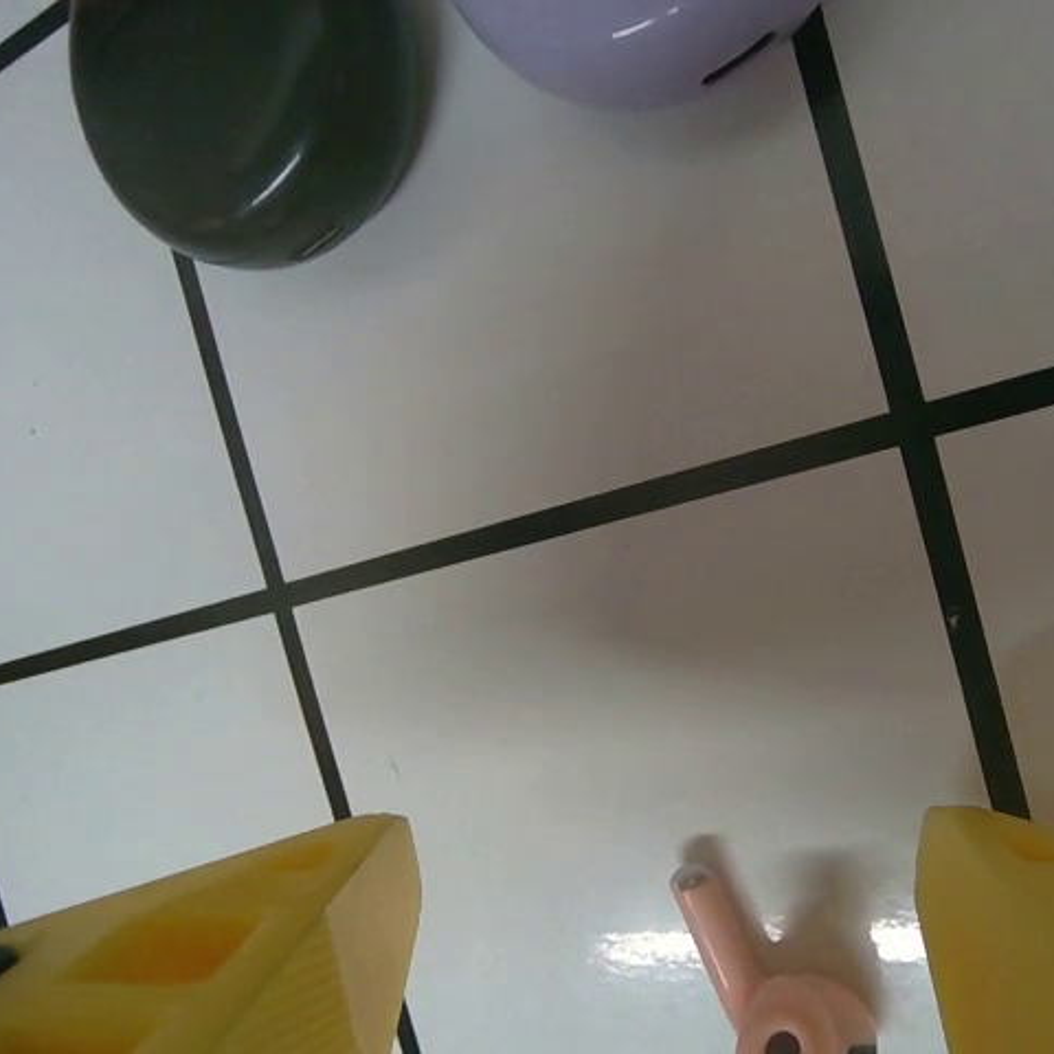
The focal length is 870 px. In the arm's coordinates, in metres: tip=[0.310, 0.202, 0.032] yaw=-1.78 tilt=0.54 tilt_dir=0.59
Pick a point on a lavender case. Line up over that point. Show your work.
Lavender case: at (629, 34)
Where the gripper would land: (730, 784)
Gap right in the image: about -0.003 m
Gap up in the image: about 0.086 m
Image right, in the arm's axes = (cos(yaw), sin(yaw)) = (cos(-1.78), sin(-1.78)) = (-0.208, -0.978)
Image up, in the arm's axes = (-sin(yaw), cos(yaw)) = (0.978, -0.208)
Move = gap right * image right + gap up * image up = -0.003 * (-0.208, -0.978) + 0.086 * (0.978, -0.208) = (0.085, -0.015) m
Target = tip + move = (0.310, 0.202) + (0.085, -0.015) = (0.395, 0.187) m
Length of the move = sqrt(0.085^2 + (-0.015)^2) = 0.086 m
Already lined up (within 0.02 m)? 0.086 >= 0.02, so no
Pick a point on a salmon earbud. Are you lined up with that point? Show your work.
Salmon earbud: at (741, 976)
Where the gripper would land: (730, 784)
Gap right in the image: about 0.001 m
Gap up in the image: about -0.026 m
Image right, in the arm's axes = (cos(yaw), sin(yaw)) = (cos(-1.78), sin(-1.78)) = (-0.208, -0.978)
Image up, in the arm's axes = (-sin(yaw), cos(yaw)) = (0.978, -0.208)
Move = gap right * image right + gap up * image up = 0.001 * (-0.208, -0.978) + (-0.026) * (0.978, -0.208) = (-0.026, 0.004) m
Target = tip + move = (0.310, 0.202) + (-0.026, 0.004) = (0.284, 0.206) m
Length of the move = sqrt((-0.026)^2 + 0.004^2) = 0.026 m
Lined up (within 0.02 m)? 0.026 >= 0.02, so no
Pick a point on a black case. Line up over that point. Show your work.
Black case: at (242, 121)
Where the gripper would land: (730, 784)
Gap right in the image: about -0.056 m
Gap up in the image: about 0.086 m
Image right, in the arm's axes = (cos(yaw), sin(yaw)) = (cos(-1.78), sin(-1.78)) = (-0.208, -0.978)
Image up, in the arm's axes = (-sin(yaw), cos(yaw)) = (0.978, -0.208)
Move = gap right * image right + gap up * image up = -0.056 * (-0.208, -0.978) + 0.086 * (0.978, -0.208) = (0.096, 0.037) m
Target = tip + move = (0.310, 0.202) + (0.096, 0.037) = (0.406, 0.239) m
Length of the move = sqrt(0.096^2 + 0.037^2) = 0.103 m
Already lined up (within 0.02 m)? 0.103 >= 0.02, so no
